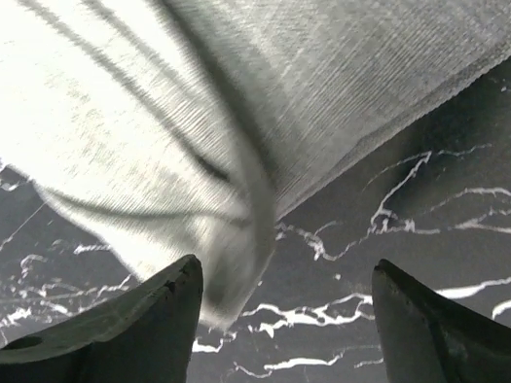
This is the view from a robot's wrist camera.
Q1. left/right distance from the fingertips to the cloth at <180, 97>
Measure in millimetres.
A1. 29 mm left

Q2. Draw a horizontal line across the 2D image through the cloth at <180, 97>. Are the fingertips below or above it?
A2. below

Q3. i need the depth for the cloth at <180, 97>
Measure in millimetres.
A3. 117 mm

